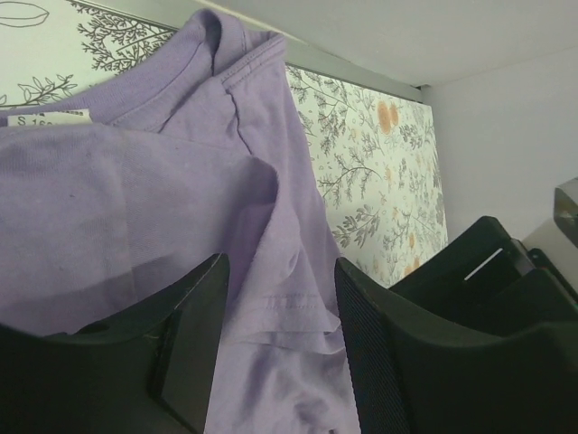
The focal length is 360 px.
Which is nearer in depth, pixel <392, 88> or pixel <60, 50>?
pixel <60, 50>
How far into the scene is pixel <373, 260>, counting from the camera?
~357 millimeters
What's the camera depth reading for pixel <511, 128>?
~587 millimeters
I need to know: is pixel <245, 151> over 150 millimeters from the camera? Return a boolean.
true
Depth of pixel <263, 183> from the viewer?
~191 millimeters
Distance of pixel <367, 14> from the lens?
~284 millimeters
